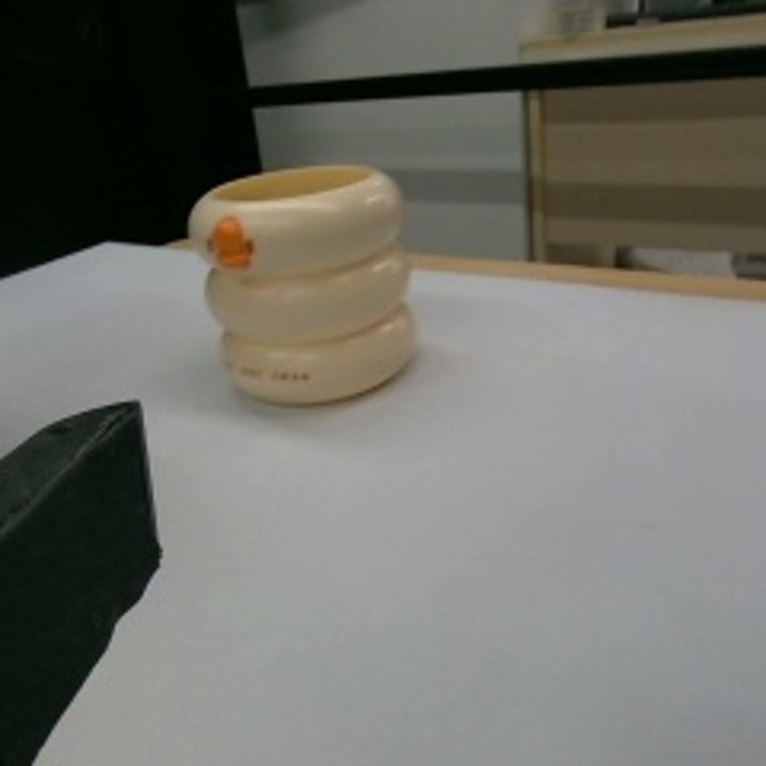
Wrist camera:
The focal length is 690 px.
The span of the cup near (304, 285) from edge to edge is 9.8 cm.
